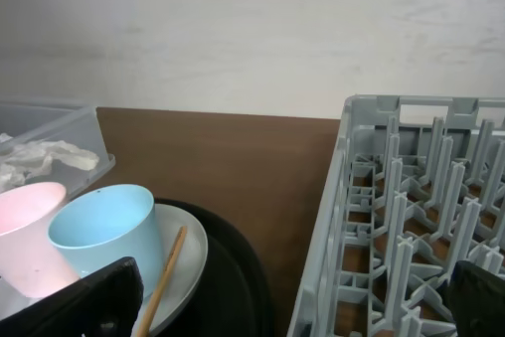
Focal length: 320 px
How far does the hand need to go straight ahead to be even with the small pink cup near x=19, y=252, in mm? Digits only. 122
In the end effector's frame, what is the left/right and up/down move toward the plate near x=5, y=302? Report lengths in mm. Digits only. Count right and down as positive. [-247, 156]
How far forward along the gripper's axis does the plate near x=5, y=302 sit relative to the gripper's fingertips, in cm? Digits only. 12.4
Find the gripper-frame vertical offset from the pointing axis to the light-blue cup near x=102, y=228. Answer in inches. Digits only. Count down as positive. 4.0
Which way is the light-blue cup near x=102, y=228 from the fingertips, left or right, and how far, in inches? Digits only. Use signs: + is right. -6.6
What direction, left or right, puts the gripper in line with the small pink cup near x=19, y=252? left
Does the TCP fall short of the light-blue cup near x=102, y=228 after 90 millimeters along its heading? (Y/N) Y
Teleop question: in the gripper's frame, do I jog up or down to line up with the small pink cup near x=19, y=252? down
